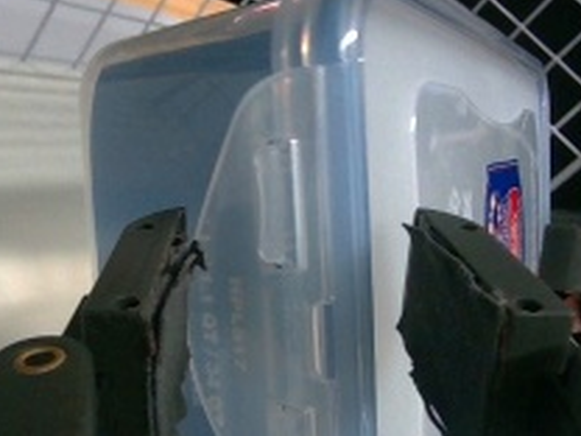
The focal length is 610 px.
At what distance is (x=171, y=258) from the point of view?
3.71 inches

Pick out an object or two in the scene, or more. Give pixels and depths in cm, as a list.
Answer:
- container (350, 185): 10.1 cm

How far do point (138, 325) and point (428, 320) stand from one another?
0.05 metres

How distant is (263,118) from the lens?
0.349ft

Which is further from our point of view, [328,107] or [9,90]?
[9,90]

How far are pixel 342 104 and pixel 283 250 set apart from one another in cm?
2.7

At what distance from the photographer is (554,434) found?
0.07 metres

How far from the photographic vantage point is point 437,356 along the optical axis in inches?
3.64

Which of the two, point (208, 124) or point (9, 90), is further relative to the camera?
point (9, 90)

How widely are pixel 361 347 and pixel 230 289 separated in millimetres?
28

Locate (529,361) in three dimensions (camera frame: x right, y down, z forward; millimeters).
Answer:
(29, 18, 76)

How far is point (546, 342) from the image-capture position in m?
0.07

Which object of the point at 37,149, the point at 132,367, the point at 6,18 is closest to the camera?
the point at 132,367

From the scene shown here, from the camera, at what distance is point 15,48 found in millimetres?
235

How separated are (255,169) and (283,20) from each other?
0.084ft

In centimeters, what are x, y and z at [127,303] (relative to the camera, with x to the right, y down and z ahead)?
(-2.1, 1.1, 7.7)

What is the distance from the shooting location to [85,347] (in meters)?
0.07

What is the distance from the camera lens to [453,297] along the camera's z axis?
8.7 cm
